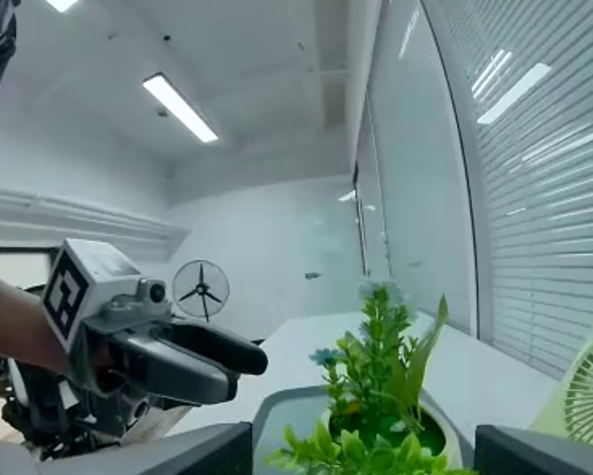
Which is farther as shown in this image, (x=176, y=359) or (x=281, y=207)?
(x=281, y=207)

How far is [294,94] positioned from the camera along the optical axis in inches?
115.92

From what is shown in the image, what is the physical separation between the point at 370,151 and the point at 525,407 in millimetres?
1890

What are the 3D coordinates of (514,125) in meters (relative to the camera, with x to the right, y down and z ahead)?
(0.380, -0.241, 0.344)

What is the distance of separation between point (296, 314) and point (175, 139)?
9.609ft

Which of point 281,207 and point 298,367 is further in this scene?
point 281,207

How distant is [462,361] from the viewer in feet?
1.162

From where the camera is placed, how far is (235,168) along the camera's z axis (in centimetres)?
374.2

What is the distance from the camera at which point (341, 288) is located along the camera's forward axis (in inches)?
126.74

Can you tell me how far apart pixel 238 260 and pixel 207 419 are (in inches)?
130.85

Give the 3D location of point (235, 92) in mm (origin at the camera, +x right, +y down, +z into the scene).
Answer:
(-746, -1654, 2828)

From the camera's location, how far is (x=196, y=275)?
3249mm

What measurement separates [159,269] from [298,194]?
2.306 meters

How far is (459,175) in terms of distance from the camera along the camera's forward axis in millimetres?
539

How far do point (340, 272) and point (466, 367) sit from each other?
2.952 m

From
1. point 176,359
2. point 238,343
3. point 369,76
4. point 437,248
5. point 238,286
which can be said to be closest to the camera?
point 176,359

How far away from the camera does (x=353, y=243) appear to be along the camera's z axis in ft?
10.761

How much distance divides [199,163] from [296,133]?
1506 millimetres

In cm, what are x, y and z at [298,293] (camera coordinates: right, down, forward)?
(0.6, 74.7, 331.5)

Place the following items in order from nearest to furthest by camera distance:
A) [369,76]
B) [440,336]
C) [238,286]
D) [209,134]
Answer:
[440,336]
[369,76]
[209,134]
[238,286]

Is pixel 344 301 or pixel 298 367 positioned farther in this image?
pixel 344 301

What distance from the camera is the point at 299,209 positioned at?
11.385 ft

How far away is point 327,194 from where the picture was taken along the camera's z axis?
11.254ft
